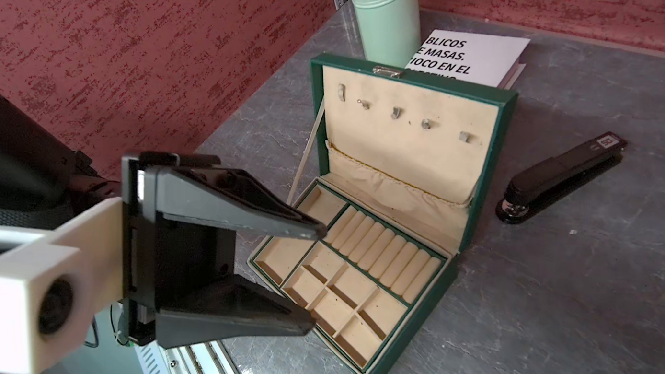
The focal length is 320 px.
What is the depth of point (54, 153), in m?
0.20
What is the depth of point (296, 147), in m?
0.64
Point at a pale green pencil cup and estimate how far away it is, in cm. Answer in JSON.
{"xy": [386, 8], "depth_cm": 52.2}
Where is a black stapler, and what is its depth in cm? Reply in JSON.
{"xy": [552, 178], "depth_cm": 37.5}
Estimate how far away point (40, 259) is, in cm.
10.4
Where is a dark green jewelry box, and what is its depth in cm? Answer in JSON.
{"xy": [408, 140], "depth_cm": 37.1}
